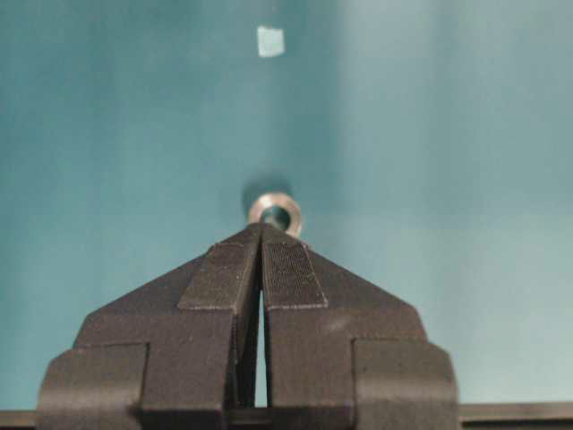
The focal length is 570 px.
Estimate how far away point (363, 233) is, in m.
0.262
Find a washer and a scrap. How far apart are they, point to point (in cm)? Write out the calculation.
Washer: pixel (274, 212), depth ≈ 26.6 cm
Scrap: pixel (270, 40), depth ≈ 25.9 cm
Gap in the image plane ≈ 7.8 cm
Depth gap = 26.6 - 25.9 = 0.7 cm
Straight-line distance = sqrt(gap in the image plane^2 + depth gap^2) = sqrt(7.8^2 + 0.7^2) = 7.8 cm
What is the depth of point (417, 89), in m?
0.259
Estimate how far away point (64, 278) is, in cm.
26.5
